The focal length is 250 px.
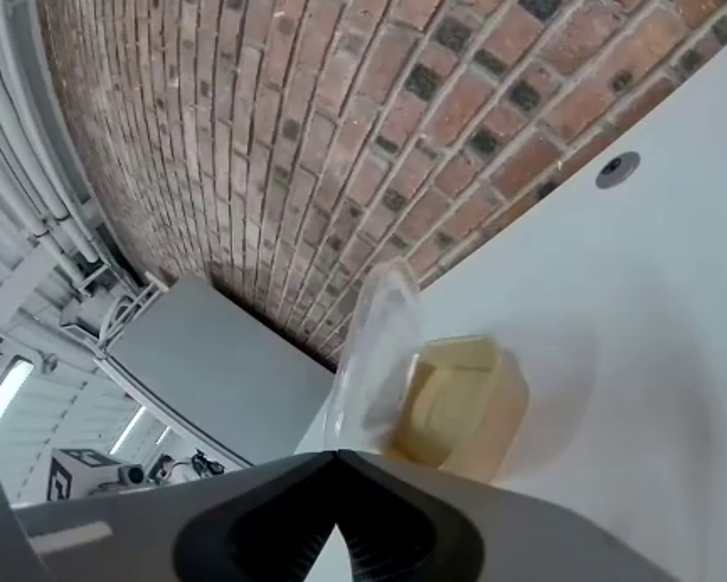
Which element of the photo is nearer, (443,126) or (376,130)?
(443,126)

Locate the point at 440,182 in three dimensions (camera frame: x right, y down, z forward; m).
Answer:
(0.126, -0.180, 0.407)

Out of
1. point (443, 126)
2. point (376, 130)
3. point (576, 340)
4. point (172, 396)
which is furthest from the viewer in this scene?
point (172, 396)

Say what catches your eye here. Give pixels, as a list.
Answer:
- clear lid (379,343)
- tub (460,399)

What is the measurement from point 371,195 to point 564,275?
362 millimetres

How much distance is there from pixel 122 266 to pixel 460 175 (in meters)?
2.728

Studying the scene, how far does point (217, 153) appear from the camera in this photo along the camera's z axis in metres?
0.556

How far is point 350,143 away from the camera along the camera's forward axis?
0.424m

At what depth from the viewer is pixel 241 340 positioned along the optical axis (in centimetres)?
95.7

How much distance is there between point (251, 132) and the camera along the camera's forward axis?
477 millimetres

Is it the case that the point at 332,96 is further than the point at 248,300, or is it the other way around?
the point at 248,300

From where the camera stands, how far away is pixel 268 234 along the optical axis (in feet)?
2.308

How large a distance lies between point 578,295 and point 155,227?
1500 mm

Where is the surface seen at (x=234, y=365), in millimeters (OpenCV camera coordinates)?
(-508, 286, 897)

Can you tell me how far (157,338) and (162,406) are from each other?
267mm

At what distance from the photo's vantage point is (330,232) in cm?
59.7

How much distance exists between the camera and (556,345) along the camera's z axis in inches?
6.68

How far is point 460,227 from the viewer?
1.455ft
